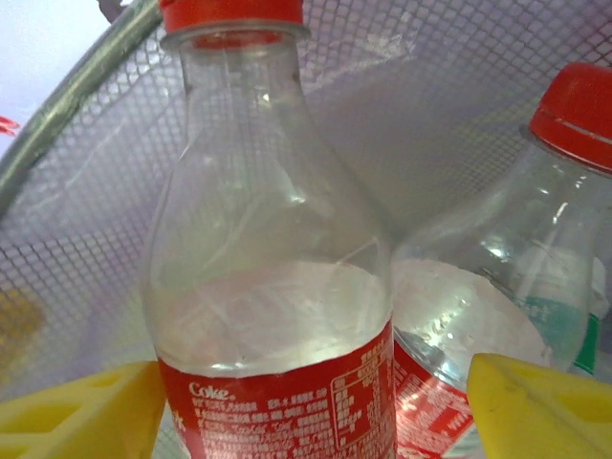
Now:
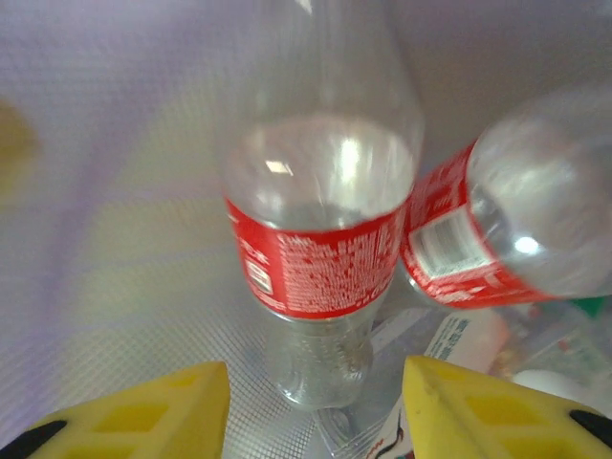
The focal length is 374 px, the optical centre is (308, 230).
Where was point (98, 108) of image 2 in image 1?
[103, 263]
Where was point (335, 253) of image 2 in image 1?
moved
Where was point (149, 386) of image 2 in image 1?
on the gripper
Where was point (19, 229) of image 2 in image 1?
[41, 380]
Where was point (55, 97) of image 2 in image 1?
[68, 263]
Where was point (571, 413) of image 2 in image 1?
on the gripper
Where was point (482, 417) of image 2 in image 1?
on the gripper
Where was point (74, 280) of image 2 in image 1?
hidden
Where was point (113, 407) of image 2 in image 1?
on the gripper
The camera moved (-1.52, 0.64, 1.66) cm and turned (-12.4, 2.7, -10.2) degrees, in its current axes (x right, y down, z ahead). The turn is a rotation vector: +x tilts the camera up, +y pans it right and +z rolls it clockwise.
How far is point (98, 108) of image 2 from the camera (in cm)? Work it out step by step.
Same point in image 1: (103, 263)
Lens distortion: small
With the camera's turn undone = (103, 263) rotated by (12.4, -2.7, 10.2) degrees = (81, 142)
Parallax in y = 142 - 108 = 34 px
Pixels from centre = 142 - 230 = -88 px
Depth = (focal length × move down - pixels from centre × move ahead) / parallax = (374 × 0.64 - (-88) × 1.66) / 34 = (239.36 - (-146.08)) / 34 = 385.44 / 34 = 11.3 cm
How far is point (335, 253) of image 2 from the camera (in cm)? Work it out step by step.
Same point in image 1: it moved, so can't triangulate
Depth ≈ 10.8 cm
